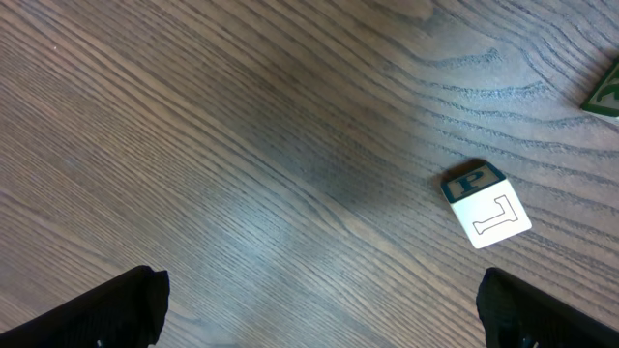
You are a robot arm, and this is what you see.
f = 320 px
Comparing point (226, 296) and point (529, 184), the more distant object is point (226, 296).
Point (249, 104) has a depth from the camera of 20 cm.
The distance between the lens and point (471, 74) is 17 cm.
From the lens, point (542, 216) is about 18 cm away.
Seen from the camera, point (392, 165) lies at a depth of 19 cm.
